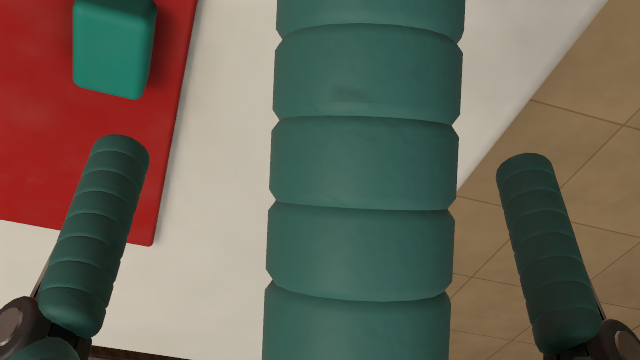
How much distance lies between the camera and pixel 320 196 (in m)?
0.04

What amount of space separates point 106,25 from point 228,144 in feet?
0.43

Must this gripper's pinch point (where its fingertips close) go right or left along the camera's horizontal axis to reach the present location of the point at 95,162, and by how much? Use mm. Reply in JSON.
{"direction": "left", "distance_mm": 54}

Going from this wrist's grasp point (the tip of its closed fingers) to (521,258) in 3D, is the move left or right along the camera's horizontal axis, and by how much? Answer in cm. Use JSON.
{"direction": "right", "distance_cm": 4.2}

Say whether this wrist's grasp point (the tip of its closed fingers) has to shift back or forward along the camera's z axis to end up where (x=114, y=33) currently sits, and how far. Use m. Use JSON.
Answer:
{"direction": "forward", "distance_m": 0.186}

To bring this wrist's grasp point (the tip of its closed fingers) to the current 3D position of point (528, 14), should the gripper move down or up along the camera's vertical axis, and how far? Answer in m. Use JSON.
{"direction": "up", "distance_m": 0.068}

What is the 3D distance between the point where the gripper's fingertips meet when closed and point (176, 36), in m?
0.24

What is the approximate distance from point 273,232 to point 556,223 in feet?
0.35

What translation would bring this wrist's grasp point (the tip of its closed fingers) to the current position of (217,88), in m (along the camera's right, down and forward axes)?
(-0.068, -0.034, 0.253)

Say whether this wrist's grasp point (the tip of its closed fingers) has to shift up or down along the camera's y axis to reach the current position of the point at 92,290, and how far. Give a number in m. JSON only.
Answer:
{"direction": "down", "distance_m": 0.046}

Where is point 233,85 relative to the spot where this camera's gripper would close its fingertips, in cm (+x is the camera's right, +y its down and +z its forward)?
(-5.7, -3.5, 25.1)

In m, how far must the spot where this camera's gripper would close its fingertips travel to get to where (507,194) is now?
0.05

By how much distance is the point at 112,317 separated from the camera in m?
0.63

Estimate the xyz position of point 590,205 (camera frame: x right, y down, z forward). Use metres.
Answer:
(0.733, 0.069, 1.625)

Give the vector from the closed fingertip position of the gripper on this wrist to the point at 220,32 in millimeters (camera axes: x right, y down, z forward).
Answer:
(-60, -61, 220)

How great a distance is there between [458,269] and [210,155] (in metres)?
1.58

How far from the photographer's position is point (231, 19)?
1.121 feet

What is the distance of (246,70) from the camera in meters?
0.37

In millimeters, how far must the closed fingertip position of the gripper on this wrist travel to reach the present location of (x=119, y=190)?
55

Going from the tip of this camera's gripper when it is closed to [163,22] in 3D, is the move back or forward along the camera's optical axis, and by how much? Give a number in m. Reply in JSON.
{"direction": "forward", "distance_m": 0.206}
